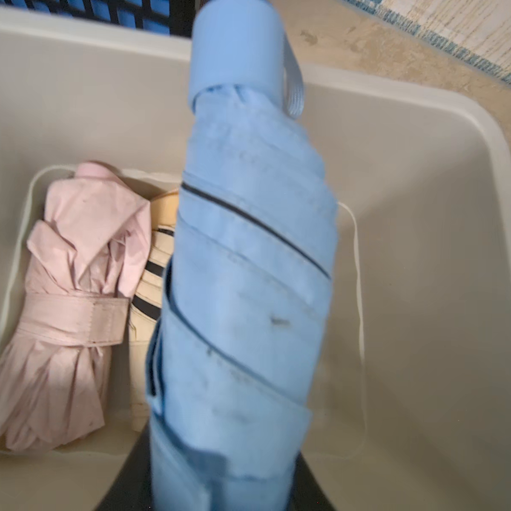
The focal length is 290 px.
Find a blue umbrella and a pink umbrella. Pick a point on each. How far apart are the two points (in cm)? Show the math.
Blue umbrella: at (249, 219), depth ≈ 6.5 cm
Pink umbrella: at (41, 403), depth ≈ 17.7 cm
Gap across the image ≈ 14.8 cm
Depth gap = 17.7 − 6.5 = 11.2 cm
Straight-line distance = √(gap across the image² + depth gap²) = √(14.8² + 11.2²) = 18.6 cm
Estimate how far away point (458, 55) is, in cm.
37.3
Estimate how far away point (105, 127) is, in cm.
17.8
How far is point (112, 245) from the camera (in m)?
0.196
